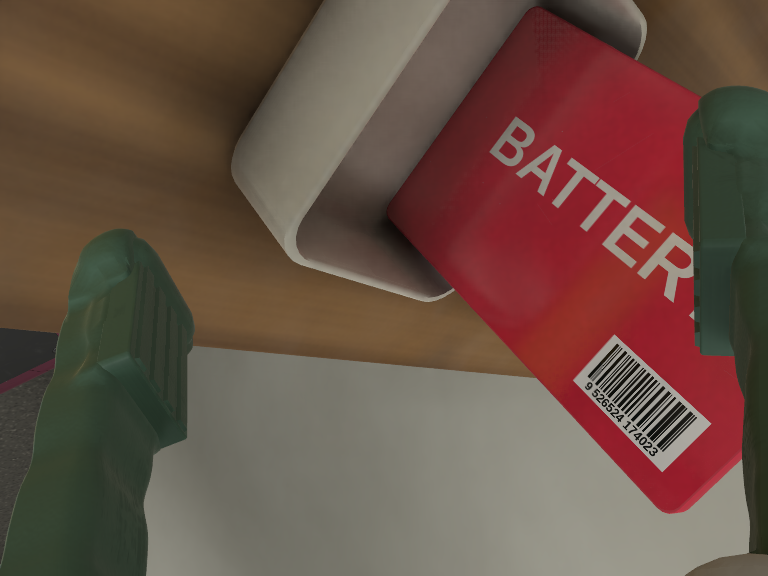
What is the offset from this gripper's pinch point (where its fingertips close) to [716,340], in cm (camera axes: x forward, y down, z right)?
(-3.5, 2.0, 4.4)

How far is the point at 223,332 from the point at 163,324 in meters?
0.129

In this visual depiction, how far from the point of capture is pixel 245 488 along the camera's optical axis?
105.7cm

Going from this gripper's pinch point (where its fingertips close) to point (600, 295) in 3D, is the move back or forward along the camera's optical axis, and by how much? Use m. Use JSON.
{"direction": "forward", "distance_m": 0.056}

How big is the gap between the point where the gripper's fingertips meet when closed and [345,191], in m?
0.107

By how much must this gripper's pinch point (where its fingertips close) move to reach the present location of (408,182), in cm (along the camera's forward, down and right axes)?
(11.2, -2.6, 0.4)

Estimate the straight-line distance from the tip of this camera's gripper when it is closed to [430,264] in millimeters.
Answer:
108

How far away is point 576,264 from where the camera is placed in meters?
0.198

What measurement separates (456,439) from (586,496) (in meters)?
0.169

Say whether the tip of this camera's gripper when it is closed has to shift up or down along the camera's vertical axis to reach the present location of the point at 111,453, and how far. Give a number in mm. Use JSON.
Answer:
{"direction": "down", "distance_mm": 37}

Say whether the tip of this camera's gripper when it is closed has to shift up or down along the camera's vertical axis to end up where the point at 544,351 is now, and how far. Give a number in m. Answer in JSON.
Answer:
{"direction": "down", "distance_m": 0.031}

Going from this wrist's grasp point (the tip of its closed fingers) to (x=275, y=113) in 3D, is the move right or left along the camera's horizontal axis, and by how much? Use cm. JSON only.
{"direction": "left", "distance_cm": 3.6}

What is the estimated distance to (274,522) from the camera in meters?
0.999

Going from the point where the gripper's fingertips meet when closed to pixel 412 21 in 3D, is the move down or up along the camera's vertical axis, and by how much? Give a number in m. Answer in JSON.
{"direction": "up", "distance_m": 0.051}

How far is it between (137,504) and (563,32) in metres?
0.187

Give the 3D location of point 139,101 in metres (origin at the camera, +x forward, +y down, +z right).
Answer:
(0.183, -0.050, -0.066)

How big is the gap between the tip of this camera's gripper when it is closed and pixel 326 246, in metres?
0.075

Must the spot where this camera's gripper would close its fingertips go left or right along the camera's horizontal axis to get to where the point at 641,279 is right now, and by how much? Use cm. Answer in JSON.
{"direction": "right", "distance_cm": 6.5}

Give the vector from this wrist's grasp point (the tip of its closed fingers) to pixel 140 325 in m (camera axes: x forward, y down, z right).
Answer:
(-0.019, 0.019, -0.047)

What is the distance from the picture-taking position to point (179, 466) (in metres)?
1.193
